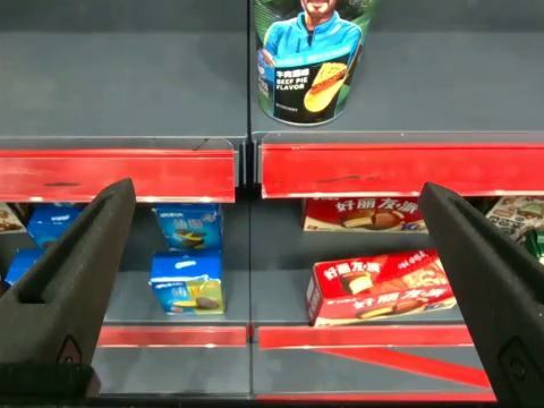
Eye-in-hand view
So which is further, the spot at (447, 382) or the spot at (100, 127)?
the spot at (447, 382)

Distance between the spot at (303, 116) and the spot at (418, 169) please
approx. 88 mm

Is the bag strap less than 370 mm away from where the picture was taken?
not visible

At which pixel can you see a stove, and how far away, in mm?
no stove visible

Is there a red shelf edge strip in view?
yep

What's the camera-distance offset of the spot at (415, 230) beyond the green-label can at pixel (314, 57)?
approx. 402 mm

